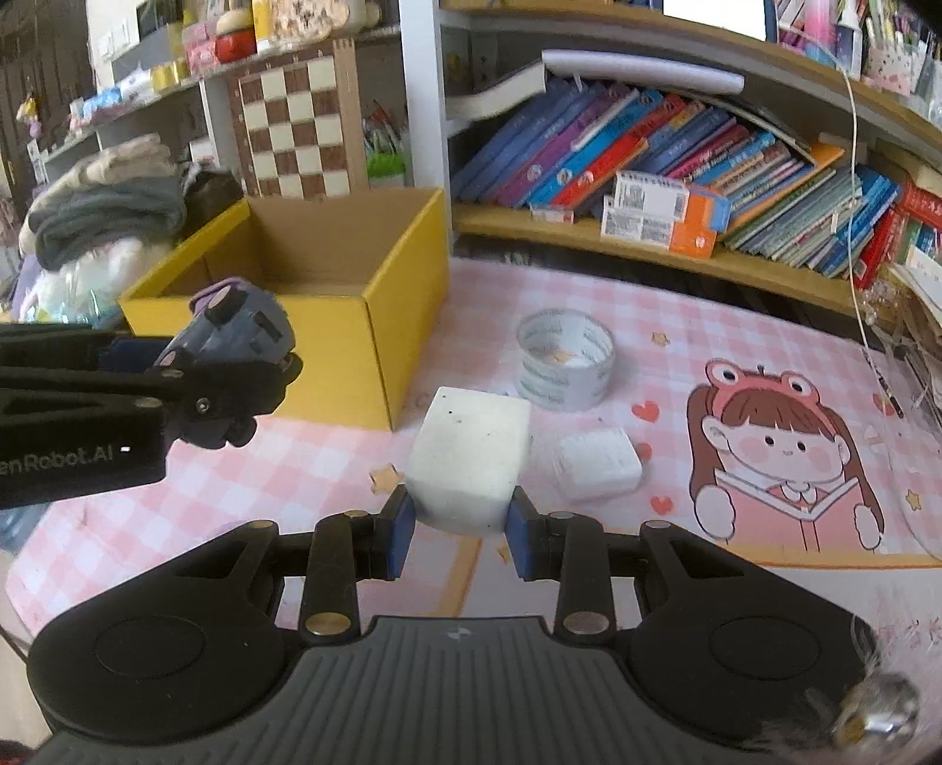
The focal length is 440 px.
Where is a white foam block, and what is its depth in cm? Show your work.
Pixel: (465, 463)
Edge pixels: (414, 442), (518, 477)
Apparent size = sqrt((518 - 414)^2 + (477 - 442)^2) = 110 px
True size ≈ 3.6 cm
Depth = focal length * true size / apparent size = 440 * 3.6 / 110 = 14.4 cm
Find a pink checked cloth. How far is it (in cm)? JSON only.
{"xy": [299, 474], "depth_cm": 30.4}
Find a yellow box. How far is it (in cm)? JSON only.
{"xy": [358, 269], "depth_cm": 47.7}
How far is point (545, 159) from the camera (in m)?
0.504
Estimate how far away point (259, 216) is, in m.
0.445
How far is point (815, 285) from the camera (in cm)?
43.5
